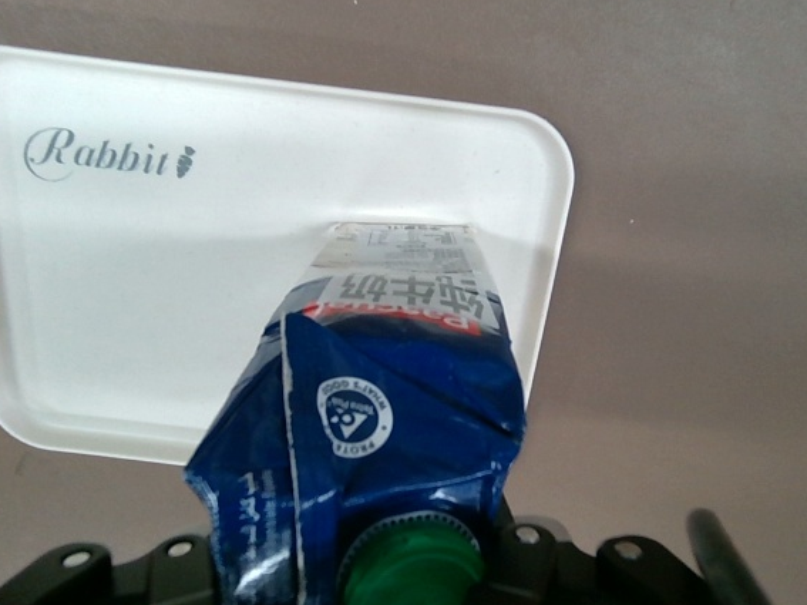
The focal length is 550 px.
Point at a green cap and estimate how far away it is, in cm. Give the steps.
Pixel: (406, 575)
Opposite edges: (349, 572), (483, 572)
Apparent size = 483 - 349 = 134 px
Real size ≈ 2.4 cm
Depth = focal length * real size / apparent size = 550 * 2.4 / 134 = 9.9 cm
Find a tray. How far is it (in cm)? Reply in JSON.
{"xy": [128, 298], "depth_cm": 29.9}
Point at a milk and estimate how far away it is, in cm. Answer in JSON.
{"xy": [376, 396], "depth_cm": 11.3}
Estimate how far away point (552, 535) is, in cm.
11.5
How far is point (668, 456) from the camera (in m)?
0.331
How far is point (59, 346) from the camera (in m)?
0.310
